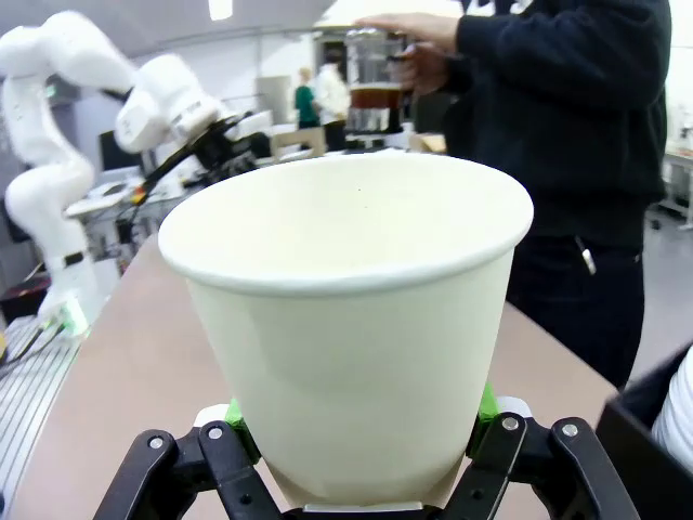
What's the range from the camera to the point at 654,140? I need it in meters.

0.385

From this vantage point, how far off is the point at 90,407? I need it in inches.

14.4

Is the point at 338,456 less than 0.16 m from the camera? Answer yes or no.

yes

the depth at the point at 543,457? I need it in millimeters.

84

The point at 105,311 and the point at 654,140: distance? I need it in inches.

34.6

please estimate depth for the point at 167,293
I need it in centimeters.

63.6

